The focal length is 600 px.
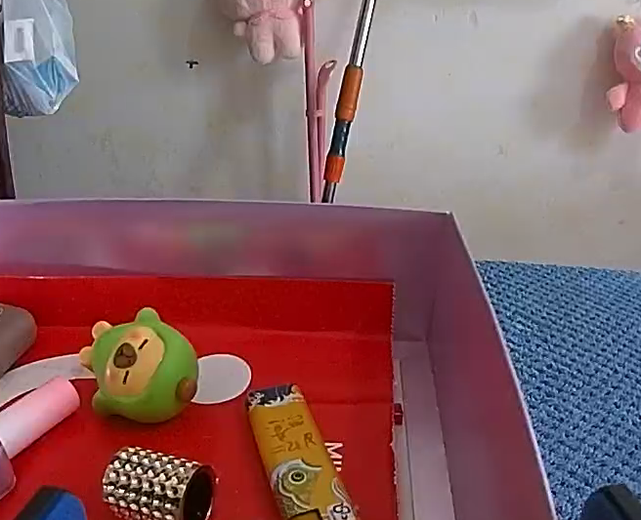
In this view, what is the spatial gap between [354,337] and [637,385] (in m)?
0.14

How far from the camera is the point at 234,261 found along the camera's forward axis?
0.866 ft

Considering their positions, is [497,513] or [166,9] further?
[166,9]

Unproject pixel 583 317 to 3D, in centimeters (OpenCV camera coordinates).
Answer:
(14.5, 3.0, 30.7)

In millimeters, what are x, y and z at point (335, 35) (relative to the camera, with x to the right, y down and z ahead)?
(27, -421, 1066)

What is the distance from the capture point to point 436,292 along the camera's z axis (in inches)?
9.90

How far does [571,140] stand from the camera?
110.3 centimetres

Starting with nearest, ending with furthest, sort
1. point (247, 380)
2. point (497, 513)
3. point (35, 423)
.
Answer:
point (497, 513)
point (35, 423)
point (247, 380)

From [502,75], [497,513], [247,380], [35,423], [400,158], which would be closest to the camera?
[497,513]

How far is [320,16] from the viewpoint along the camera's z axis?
105.4 centimetres

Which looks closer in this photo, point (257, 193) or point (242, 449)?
point (242, 449)

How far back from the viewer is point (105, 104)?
117.5 cm

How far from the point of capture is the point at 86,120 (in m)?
1.20

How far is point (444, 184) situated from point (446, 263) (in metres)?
0.97

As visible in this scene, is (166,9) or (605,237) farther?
(605,237)

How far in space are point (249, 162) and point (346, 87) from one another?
0.30 metres

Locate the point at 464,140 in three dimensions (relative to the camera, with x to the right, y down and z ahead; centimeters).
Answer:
(27.8, -23.7, 112.9)

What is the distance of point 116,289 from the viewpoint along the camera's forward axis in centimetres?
26.7

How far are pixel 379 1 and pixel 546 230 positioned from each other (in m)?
0.58

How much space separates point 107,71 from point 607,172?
3.415 ft

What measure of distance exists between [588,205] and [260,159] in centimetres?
68.3

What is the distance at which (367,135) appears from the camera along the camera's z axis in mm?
1145

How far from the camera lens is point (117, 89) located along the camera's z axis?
1160 millimetres
